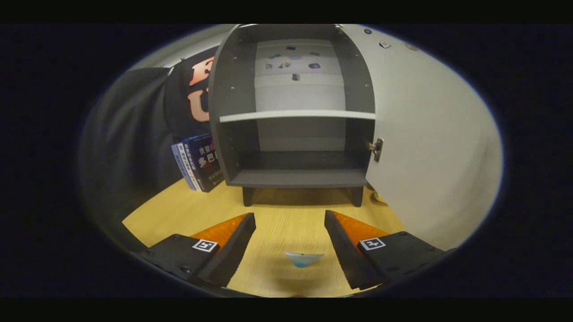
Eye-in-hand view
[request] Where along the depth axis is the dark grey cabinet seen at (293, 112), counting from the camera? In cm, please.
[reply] 27.0cm
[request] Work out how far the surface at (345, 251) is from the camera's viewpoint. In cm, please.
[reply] 7.9cm
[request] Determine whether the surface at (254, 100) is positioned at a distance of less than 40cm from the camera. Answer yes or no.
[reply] no
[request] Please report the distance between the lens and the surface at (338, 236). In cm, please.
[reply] 10.0cm
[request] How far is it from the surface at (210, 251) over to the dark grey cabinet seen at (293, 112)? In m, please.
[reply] 0.280m
